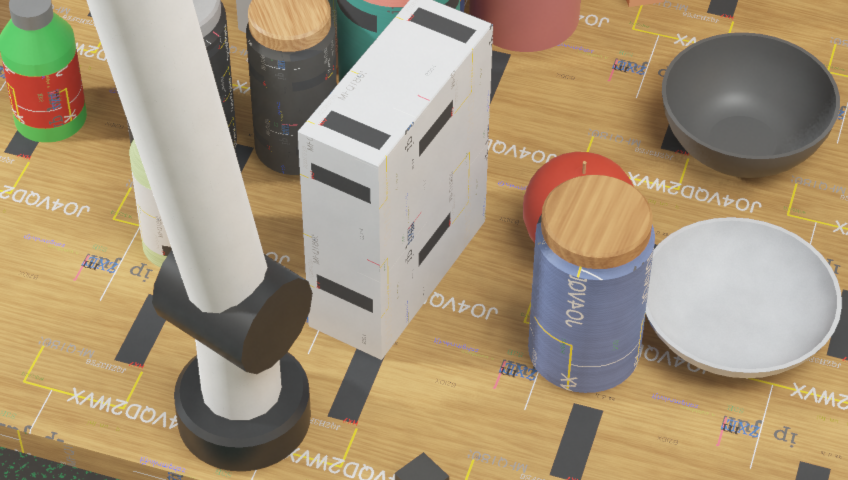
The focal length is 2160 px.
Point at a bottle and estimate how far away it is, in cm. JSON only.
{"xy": [42, 72], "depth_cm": 155.4}
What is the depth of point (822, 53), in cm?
167.4
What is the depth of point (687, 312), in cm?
150.0
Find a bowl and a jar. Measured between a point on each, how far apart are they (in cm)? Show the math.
Bowl: at (749, 103), depth ≈ 162.8 cm
Jar: at (590, 283), depth ≈ 136.5 cm
Offset in the image plane ≈ 19.1 cm
Depth offset = 162.8 − 136.5 = 26.3 cm
Total distance = √(offset in the image plane² + depth offset²) = √(19.1² + 26.3²) = 32.5 cm
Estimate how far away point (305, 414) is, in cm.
141.4
